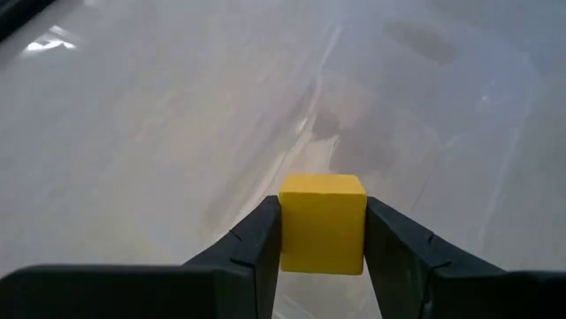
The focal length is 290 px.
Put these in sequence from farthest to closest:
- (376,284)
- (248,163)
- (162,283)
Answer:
(248,163)
(376,284)
(162,283)

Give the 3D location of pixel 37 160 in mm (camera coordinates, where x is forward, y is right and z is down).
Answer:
(209, -183, -2)

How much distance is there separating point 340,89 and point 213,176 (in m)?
0.130

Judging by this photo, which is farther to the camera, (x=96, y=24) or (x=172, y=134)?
(x=96, y=24)

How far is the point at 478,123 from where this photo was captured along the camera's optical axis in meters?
0.241

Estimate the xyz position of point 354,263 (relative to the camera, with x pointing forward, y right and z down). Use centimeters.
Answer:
(10.0, 2.4, 3.5)

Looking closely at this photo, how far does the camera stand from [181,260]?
188 millimetres

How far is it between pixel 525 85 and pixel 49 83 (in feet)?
1.370

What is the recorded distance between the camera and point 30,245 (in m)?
0.187

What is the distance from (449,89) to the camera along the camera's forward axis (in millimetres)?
254

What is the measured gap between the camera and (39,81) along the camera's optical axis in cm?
23.5

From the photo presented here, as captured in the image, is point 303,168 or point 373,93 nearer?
point 303,168

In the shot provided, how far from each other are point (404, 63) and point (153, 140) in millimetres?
229

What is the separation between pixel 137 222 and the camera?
0.196m

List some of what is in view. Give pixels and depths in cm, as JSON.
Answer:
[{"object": "small yellow cube", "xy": [323, 222], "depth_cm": 9.8}]

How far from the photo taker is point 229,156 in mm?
219

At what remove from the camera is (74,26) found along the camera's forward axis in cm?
26.0

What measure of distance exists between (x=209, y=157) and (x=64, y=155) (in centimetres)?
10.8
